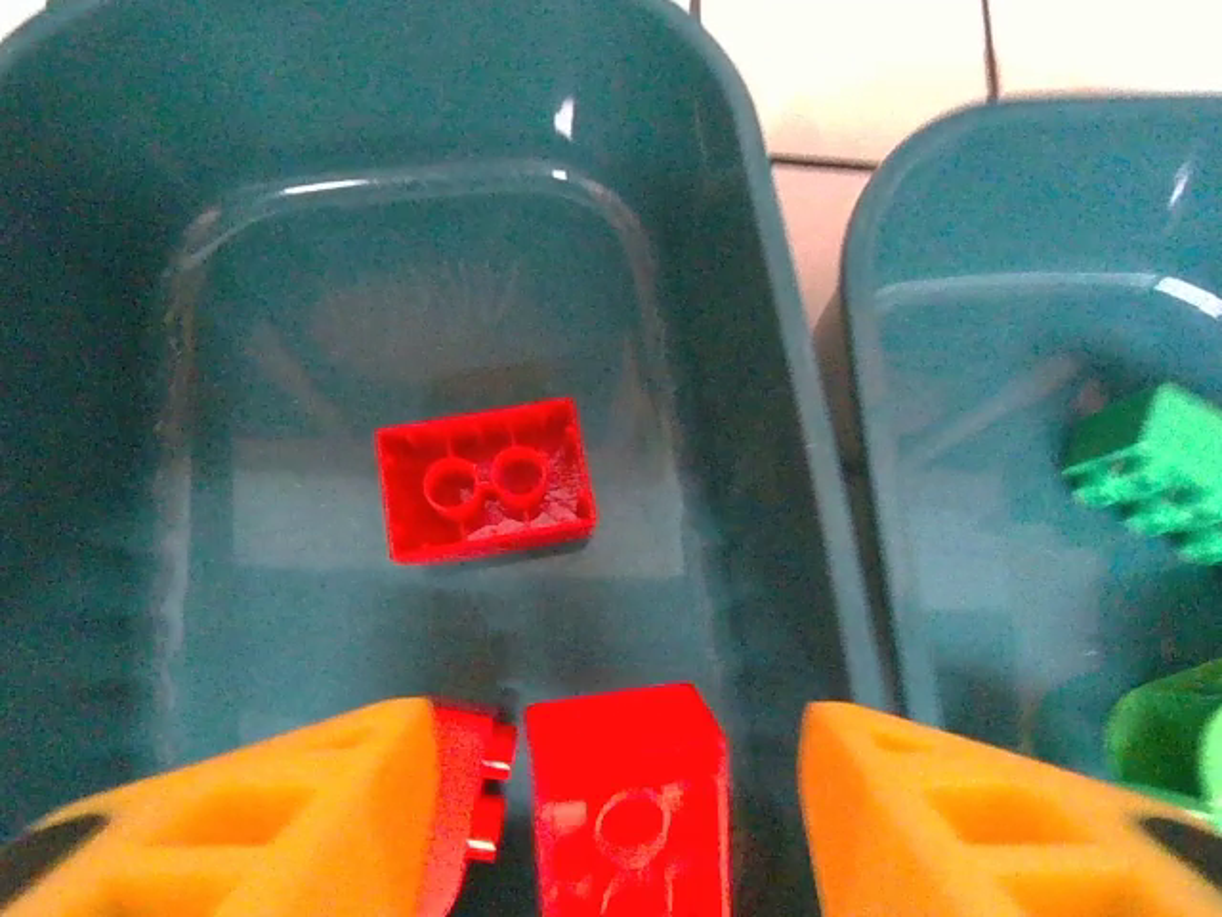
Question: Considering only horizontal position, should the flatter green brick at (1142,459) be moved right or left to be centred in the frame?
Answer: left

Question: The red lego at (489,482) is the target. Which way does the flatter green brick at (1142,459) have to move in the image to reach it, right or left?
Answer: left

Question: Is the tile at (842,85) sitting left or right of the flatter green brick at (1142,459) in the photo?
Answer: left

